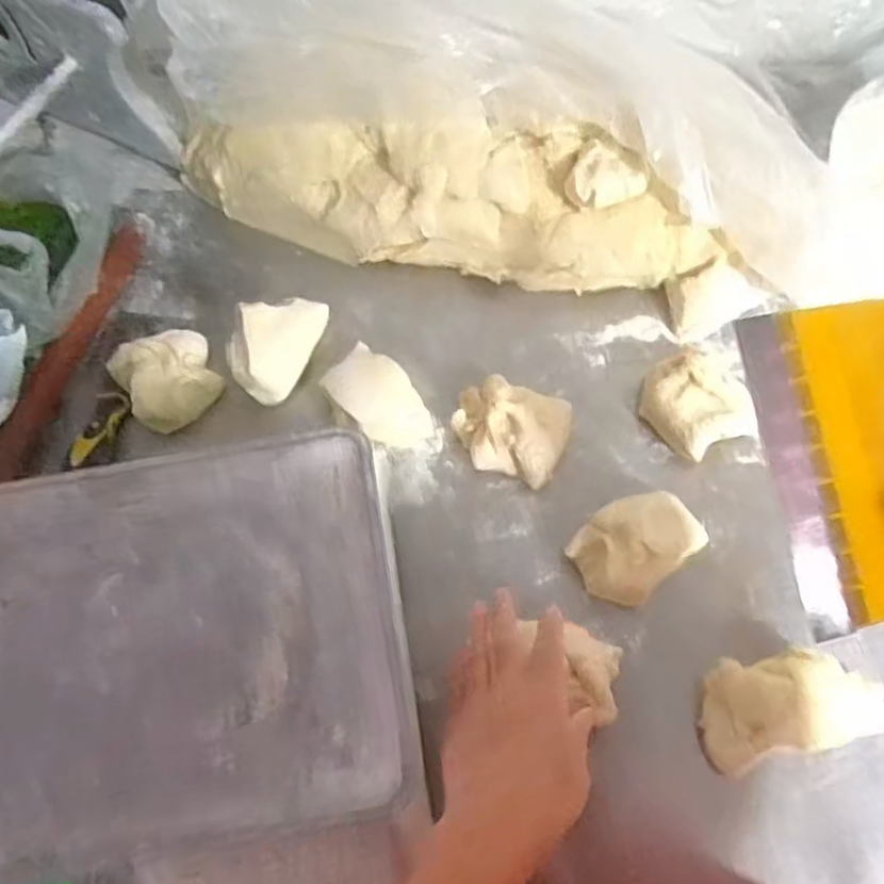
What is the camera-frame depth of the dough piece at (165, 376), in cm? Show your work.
Opposite edges: (138, 338), (189, 425)
Real span across the view ~ 8.6 cm
Span in pixels = sqrt((189 - 138)**2 + (425 - 338)**2) = 101 px
Focal length ~ 730 px
Depth = focal length * real span / span in pixels = 730 * 8.6 / 101 = 62.2 cm
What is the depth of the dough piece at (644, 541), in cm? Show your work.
Opposite edges: (586, 589), (682, 501)
Real span across the view ~ 9.8 cm
Span in pixels = sqrt((682 - 586)**2 + (589 - 501)**2) = 130 px
Depth = focal length * real span / span in pixels = 730 * 9.8 / 130 = 55.0 cm
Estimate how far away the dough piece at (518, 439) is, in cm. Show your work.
Opposite edges: (453, 412), (563, 453)
Real span across the view ~ 9.6 cm
Span in pixels = sqrt((563 - 453)**2 + (453 - 412)**2) = 117 px
Depth = focal length * real span / span in pixels = 730 * 9.6 / 117 = 59.9 cm
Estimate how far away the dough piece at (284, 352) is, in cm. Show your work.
Opposite edges: (277, 303), (277, 404)
Real span across the view ~ 8.8 cm
Span in pixels = 404 - 303 = 101 px
Depth = focal length * real span / span in pixels = 730 * 8.8 / 101 = 63.6 cm
